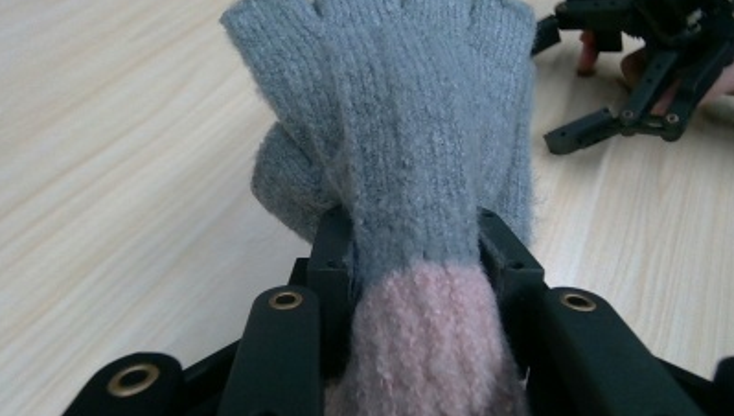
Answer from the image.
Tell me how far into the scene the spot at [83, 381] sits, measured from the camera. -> roughly 6.5 inches
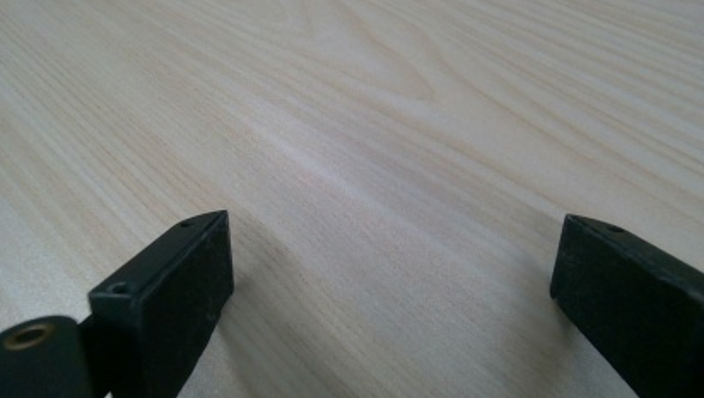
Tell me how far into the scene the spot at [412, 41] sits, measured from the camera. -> roughly 5.7 inches
